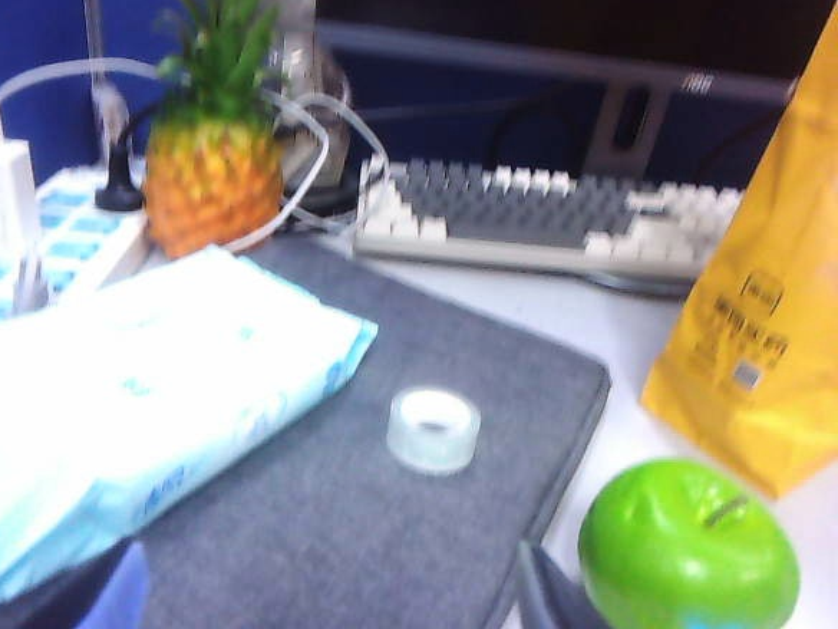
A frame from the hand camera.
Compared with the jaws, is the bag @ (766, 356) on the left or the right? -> right
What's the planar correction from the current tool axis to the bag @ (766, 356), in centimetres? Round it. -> right by 20 centimetres, down by 11 centimetres
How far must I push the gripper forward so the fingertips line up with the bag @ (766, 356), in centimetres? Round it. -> 21 centimetres
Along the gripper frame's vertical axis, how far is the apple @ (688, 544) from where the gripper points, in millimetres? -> down by 121 millimetres
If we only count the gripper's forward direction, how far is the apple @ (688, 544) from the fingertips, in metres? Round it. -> 0.10 metres
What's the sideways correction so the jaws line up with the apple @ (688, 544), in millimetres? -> right by 117 millimetres
